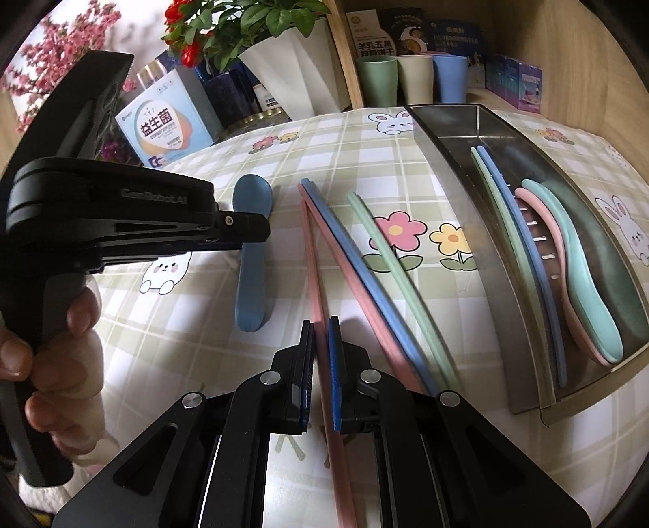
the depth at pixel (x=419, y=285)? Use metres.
0.134 metres
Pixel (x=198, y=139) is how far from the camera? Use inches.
20.1 inches
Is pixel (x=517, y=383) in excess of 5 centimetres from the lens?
Yes
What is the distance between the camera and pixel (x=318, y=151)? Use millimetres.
271 millimetres
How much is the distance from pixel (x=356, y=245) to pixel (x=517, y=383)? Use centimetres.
12.5 centimetres
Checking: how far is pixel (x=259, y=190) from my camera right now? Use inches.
8.4 inches
